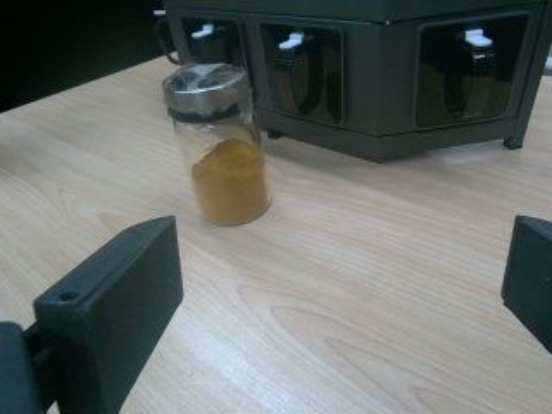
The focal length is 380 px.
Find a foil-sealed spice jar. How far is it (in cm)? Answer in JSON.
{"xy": [207, 90], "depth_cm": 22.8}
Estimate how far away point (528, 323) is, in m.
0.09
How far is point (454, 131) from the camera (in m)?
0.33
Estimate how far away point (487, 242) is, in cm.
25.7
